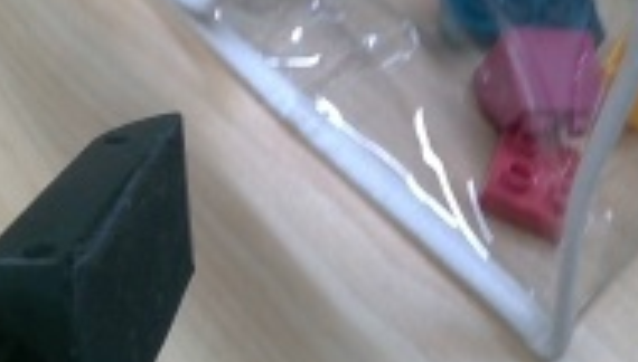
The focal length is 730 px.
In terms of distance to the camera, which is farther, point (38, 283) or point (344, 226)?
point (344, 226)

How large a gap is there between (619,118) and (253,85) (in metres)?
0.127

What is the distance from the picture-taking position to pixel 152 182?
3.40 inches

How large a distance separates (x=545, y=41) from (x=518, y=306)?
85 millimetres

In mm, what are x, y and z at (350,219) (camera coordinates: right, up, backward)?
(10, -11, -225)

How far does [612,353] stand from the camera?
0.214m

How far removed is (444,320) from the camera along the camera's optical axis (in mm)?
213

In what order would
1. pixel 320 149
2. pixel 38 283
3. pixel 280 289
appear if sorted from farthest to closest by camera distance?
pixel 320 149
pixel 280 289
pixel 38 283

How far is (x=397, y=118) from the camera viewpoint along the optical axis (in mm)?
245

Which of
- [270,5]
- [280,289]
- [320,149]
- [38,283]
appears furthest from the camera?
[270,5]

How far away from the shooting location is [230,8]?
0.259 meters

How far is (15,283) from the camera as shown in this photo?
0.067 metres

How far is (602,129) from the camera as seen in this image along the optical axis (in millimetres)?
154

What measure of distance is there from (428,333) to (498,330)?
0.021 meters

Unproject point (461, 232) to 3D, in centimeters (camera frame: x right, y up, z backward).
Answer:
(4.4, -1.6, -22.4)

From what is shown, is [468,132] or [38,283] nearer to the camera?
[38,283]

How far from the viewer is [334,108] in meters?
0.243

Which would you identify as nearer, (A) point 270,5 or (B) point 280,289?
(B) point 280,289

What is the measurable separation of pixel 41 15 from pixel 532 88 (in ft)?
0.542

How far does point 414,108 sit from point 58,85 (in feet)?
0.381

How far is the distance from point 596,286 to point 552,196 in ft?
0.101

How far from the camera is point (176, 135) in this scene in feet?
0.307

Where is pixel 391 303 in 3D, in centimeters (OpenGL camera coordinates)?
(2.1, -3.5, -21.3)
